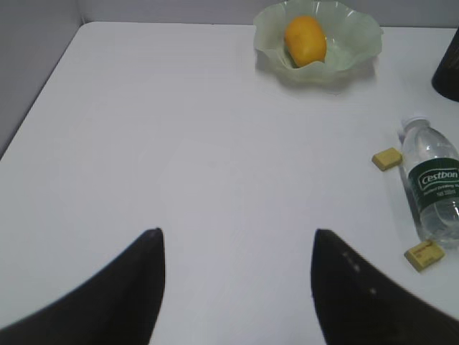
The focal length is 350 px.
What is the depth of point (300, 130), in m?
0.494
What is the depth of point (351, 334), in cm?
8.6
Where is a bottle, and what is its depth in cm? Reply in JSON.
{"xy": [431, 157], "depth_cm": 39.3}
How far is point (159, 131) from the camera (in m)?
0.491
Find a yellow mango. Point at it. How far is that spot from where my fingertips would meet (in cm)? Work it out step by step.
Where the fingertips would meet: at (236, 253), depth ≈ 12.0 cm
Yellow mango: at (303, 37), depth ≈ 56.1 cm
Ahead = object depth − fingertip depth = 56.1 − 12.0 = 44.1 cm
Right of the fingertips ≈ 11.5 cm
Down from the fingertips ≈ -22.5 cm
Straight-line distance = √(ahead² + right² + down²) = √(44.1² + 11.5² + (-22.5)²) = 50.8 cm
